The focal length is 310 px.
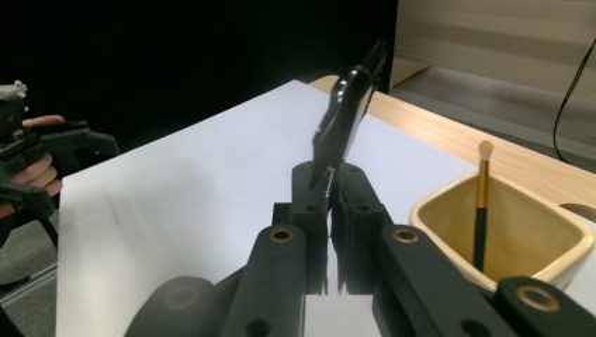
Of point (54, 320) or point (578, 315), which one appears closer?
point (578, 315)

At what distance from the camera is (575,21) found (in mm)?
1043

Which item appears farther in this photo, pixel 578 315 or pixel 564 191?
pixel 564 191

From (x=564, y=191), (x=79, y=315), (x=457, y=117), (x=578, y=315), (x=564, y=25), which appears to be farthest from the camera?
(x=457, y=117)

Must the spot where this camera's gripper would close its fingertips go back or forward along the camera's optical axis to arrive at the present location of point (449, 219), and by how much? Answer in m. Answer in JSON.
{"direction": "forward", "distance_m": 0.139}

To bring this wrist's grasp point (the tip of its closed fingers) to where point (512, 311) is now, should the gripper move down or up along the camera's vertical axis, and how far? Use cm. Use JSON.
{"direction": "down", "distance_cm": 1.8}

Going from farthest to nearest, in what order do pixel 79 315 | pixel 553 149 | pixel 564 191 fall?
pixel 553 149, pixel 564 191, pixel 79 315

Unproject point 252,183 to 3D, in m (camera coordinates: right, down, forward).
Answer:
(-0.065, 0.022, 0.439)

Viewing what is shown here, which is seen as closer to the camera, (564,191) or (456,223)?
(456,223)

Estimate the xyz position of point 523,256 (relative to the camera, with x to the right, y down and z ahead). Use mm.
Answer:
(169, 66, 226)

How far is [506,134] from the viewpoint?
138.5 cm

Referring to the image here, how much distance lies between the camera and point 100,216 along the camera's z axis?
439 millimetres

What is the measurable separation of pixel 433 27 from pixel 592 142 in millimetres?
821

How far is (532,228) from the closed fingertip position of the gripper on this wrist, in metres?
0.189

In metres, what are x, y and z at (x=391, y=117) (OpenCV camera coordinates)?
(0.169, -0.091, 0.549)

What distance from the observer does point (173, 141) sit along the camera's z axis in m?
0.574

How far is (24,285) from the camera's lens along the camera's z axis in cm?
126.8

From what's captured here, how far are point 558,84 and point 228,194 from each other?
4.490 feet

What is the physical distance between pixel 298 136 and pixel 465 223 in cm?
30.6

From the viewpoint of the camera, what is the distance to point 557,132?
131.5cm

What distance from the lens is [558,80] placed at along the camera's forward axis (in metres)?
1.156

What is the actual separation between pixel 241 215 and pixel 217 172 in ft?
0.362

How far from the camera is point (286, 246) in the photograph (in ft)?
0.216

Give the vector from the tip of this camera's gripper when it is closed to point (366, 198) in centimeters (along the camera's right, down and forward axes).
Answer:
(0.9, 0.2, -3.1)

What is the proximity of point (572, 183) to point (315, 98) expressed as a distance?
41.2 cm

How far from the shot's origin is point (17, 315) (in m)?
1.170

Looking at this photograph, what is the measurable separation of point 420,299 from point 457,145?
0.467 meters
